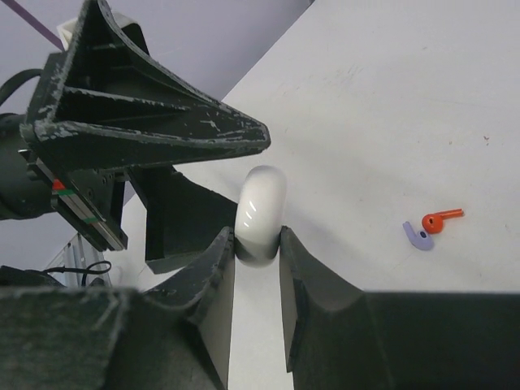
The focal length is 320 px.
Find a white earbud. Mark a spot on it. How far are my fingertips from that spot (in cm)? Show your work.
Where the fingertips would meet: at (258, 234), depth ≈ 14.9 cm
White earbud: at (264, 188), depth ≈ 13.5 cm
Forward = object depth − fingertip depth = 13.5 − 14.9 = -1.4 cm
Right of the fingertips ≈ 0.3 cm
Down from the fingertips ≈ -2.1 cm
Total distance = √(forward² + right² + down²) = √((-1.4)² + 0.3² + (-2.1)²) = 2.5 cm
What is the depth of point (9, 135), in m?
0.157
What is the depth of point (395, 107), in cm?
36.4
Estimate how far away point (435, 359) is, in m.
0.030
